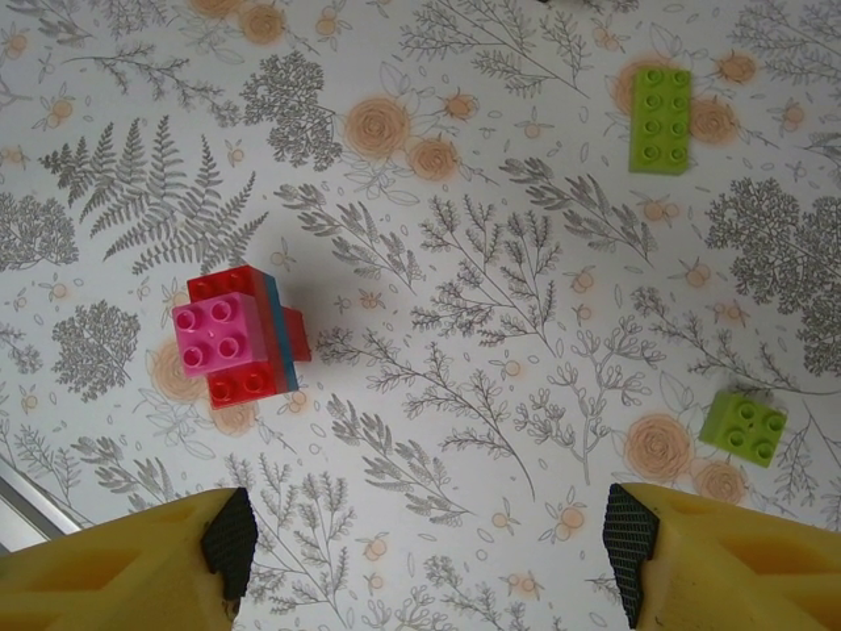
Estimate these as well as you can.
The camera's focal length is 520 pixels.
- In the camera's view, which way, right or left, should the green two-by-four brick at [660, 118] be pushed to move it toward the gripper?
- Left
- If a level laser beam moves upward across the image from its bottom, which of the green two-by-four brick at [660, 118] or the green two-by-two brick at [744, 427] does it cross first?
- The green two-by-two brick
- Is there more horizontal room between the green two-by-four brick at [660, 118] and the left edge of the photo than between it and the right edge?
- Yes
